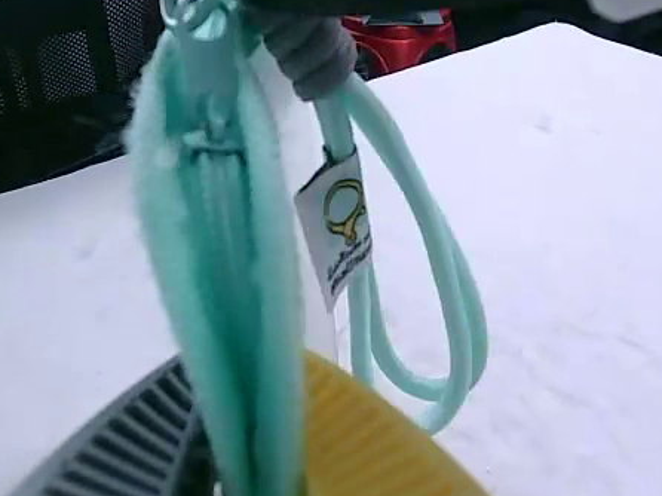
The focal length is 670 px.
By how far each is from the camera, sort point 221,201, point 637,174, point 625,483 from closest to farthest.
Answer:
1. point 221,201
2. point 625,483
3. point 637,174

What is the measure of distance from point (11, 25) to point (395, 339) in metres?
0.390

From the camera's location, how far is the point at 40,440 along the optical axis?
30.0 cm

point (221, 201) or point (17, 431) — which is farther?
point (17, 431)

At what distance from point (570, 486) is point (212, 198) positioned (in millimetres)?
237

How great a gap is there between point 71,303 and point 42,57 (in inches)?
10.59

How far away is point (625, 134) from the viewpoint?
0.522 meters

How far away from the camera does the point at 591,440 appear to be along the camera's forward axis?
0.995ft

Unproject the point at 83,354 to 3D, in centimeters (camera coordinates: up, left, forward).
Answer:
(-5.5, 12.7, 34.1)

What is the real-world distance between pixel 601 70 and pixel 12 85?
515mm

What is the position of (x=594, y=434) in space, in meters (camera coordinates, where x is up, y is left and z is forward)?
(-0.081, -0.114, 0.305)

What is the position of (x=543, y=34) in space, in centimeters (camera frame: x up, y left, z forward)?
(21.7, -21.6, 69.2)

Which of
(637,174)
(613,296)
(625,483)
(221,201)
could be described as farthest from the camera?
(637,174)

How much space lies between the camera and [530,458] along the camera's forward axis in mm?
295

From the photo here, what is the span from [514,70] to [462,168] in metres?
0.190

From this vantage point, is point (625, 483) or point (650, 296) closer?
point (625, 483)

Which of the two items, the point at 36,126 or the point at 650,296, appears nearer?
the point at 650,296

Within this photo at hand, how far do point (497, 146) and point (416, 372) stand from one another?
9.35 inches

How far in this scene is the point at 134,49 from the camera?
575 mm

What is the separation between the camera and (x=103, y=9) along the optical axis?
1.764 feet

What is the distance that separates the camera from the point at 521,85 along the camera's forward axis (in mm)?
596

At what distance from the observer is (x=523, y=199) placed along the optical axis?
45.2 centimetres

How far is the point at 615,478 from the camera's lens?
11.35 inches
